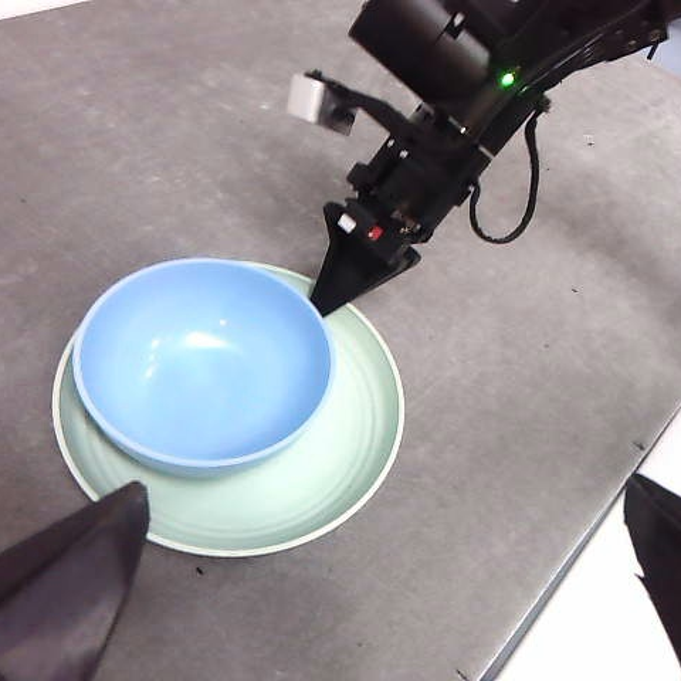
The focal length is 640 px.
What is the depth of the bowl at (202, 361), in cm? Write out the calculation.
Real span ≈ 14.6 cm
Opposite edges: (119, 446), (283, 282)
Span in pixels = √((283 − 119)² + (446 − 282)²) = 232 px
Distance from the camera = focal length × real span ÷ span in pixels = 640 × 14.6 ÷ 232 = 40.3 cm
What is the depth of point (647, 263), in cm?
62.8
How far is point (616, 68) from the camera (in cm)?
89.8
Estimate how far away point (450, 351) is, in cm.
50.8
